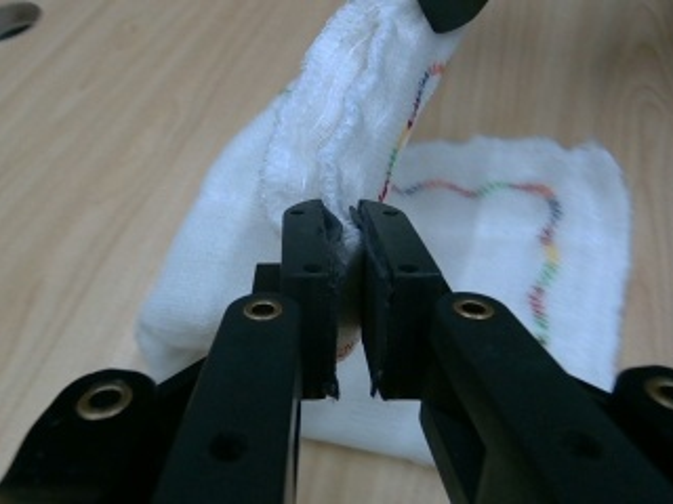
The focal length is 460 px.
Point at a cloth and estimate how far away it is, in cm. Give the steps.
Pixel: (514, 204)
Endpoints: (203, 188), (626, 196)
Size in pixels = √((626 − 203)² + (196 − 188)²) = 423 px
Physical size ≈ 18.6 cm
Distance from the camera = focal length × physical size / size in pixels = 460 × 18.6 / 423 = 20.2 cm
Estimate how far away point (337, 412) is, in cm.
15.1
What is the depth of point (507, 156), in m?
0.214
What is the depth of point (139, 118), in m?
0.249
